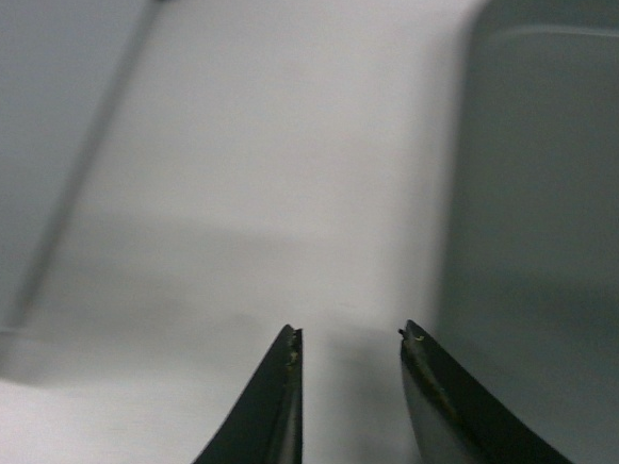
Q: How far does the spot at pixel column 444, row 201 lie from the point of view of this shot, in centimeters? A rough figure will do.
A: 13 centimeters
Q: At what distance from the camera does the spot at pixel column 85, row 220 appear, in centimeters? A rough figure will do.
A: 15 centimeters
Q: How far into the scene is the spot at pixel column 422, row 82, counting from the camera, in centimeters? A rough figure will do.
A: 16 centimeters
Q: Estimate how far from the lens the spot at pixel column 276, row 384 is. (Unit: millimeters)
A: 75 millimeters
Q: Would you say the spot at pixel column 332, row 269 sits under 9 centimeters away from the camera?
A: no
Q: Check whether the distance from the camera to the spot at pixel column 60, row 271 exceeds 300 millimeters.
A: no
